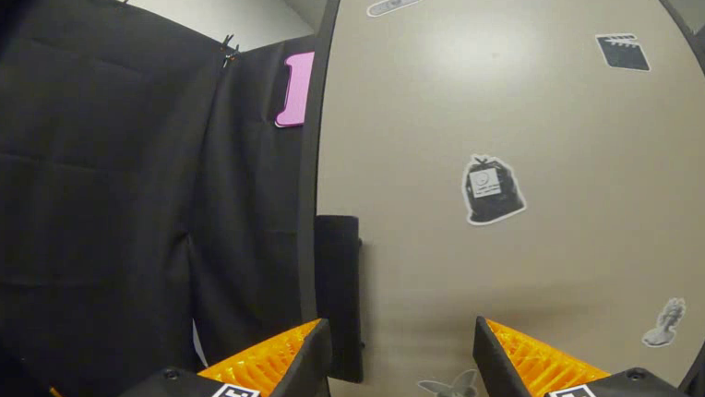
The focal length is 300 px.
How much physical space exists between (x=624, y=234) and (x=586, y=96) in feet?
0.394

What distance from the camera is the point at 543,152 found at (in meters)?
0.172

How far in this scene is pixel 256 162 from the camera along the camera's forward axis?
0.919 metres

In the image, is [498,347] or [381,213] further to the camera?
[381,213]

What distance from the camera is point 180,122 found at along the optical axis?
1.008m

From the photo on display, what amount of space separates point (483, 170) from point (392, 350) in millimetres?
173

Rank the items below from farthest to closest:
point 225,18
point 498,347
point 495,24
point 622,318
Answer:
point 225,18
point 495,24
point 622,318
point 498,347

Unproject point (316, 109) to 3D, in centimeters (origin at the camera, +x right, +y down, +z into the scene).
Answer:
(-3.5, -9.2, 26.0)

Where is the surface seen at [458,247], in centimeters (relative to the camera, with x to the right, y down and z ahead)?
(7.3, 4.0, 19.4)

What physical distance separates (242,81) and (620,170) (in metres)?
1.195

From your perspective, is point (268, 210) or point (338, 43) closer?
point (338, 43)

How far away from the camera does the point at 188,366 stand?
0.842 m

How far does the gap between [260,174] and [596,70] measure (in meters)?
0.893

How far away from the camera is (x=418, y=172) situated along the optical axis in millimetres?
213

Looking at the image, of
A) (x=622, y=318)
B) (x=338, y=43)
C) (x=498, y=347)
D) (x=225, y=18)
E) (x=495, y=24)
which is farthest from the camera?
(x=225, y=18)

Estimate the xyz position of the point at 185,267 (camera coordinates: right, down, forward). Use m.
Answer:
(-0.596, 0.263, 0.892)

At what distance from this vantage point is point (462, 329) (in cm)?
18.5

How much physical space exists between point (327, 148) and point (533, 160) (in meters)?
0.166

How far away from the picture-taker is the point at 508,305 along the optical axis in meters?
0.173

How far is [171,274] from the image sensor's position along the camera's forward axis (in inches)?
35.11

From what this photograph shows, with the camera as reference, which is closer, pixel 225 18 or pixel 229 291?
pixel 229 291

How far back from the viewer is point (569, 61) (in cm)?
16.3

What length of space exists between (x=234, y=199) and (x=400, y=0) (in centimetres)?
81.6
